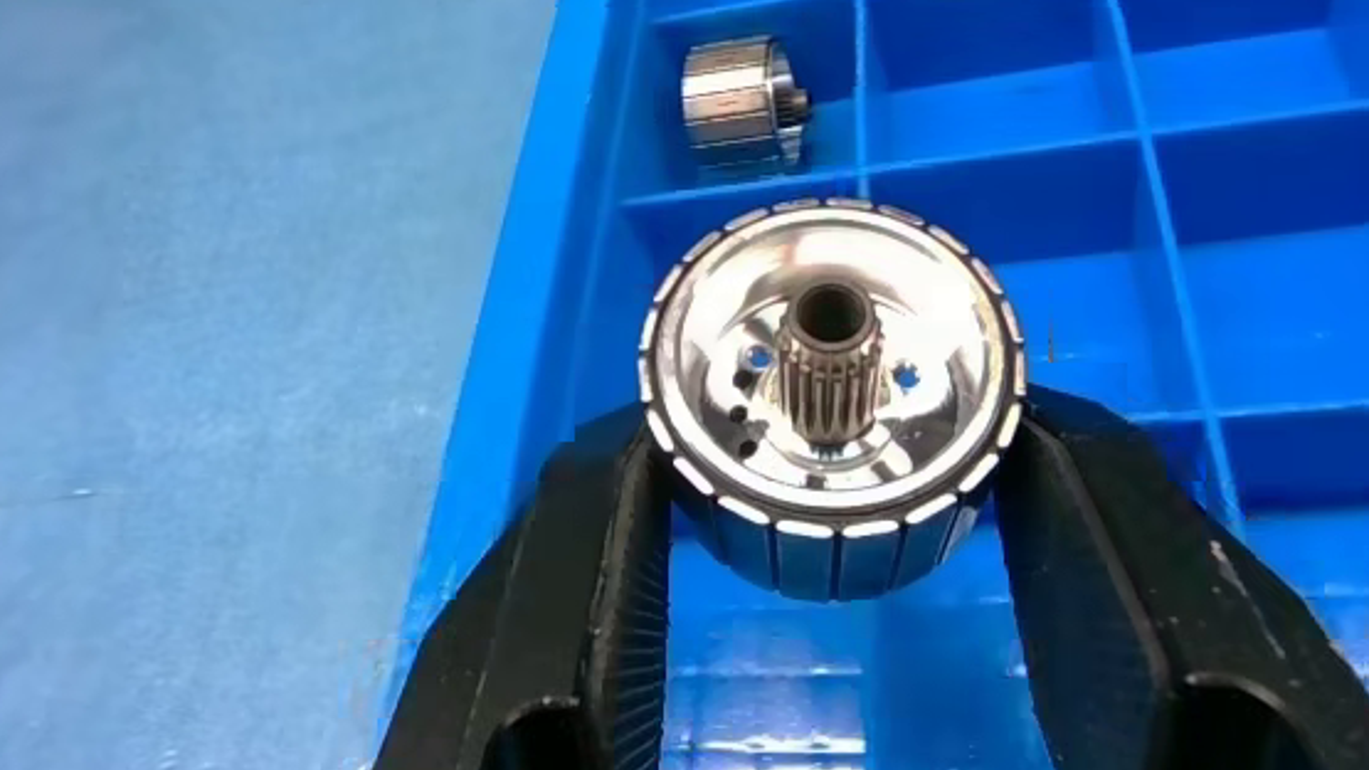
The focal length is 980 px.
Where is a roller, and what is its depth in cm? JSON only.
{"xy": [832, 396], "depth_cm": 9.0}
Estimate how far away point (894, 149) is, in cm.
23.0
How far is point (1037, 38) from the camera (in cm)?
22.5
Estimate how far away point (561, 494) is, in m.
0.082
